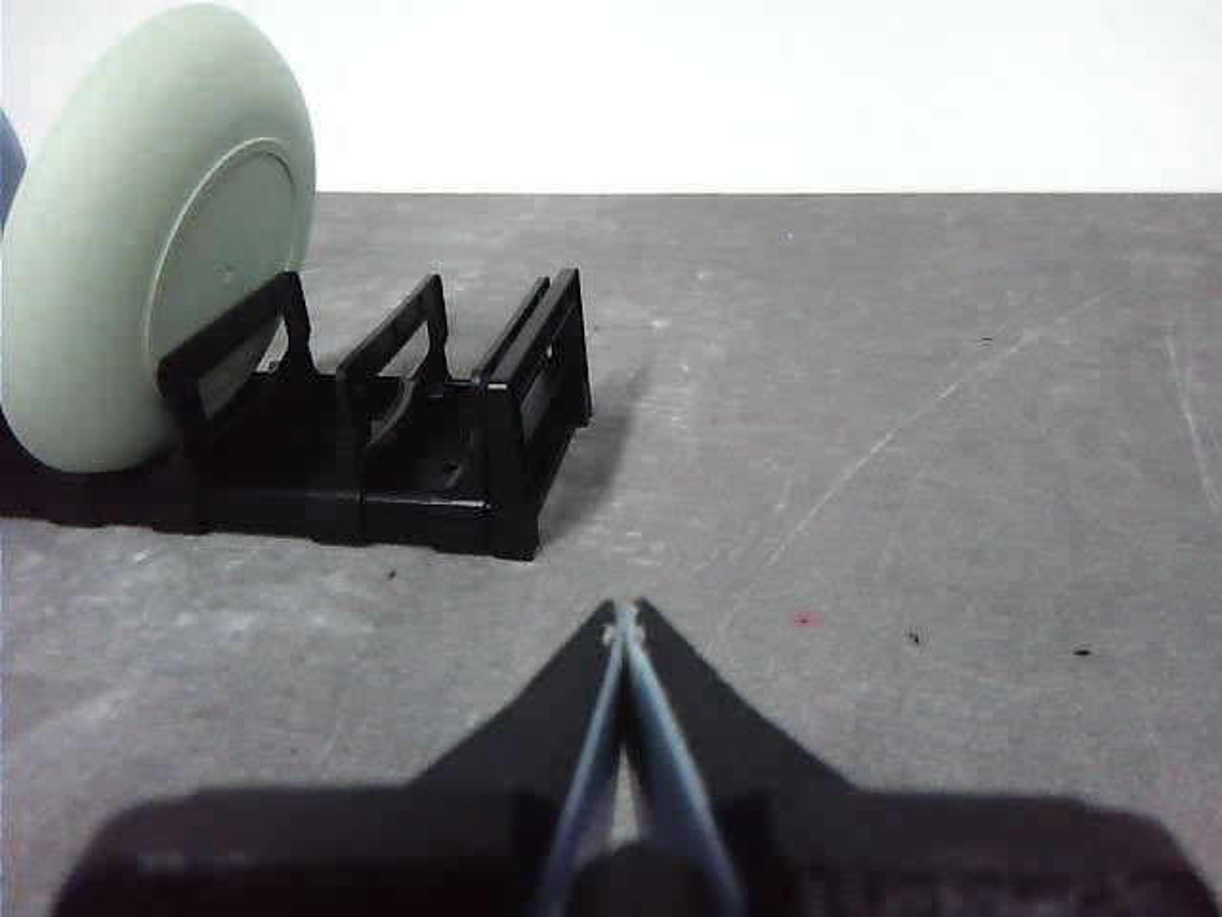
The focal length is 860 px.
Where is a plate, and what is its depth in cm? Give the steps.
Location: (163, 201)
Edge pixels: (8, 421), (279, 55)
Size in the image = sqrt((279 - 8)^2 + (421 - 55)^2) = 455 px
Physical size ≈ 17.2 cm
Distance from the camera = focal length * physical size / size in the image = 860 * 17.2 / 455 = 32.5 cm
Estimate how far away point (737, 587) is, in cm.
32.3
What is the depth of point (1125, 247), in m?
0.60
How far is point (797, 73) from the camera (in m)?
0.70
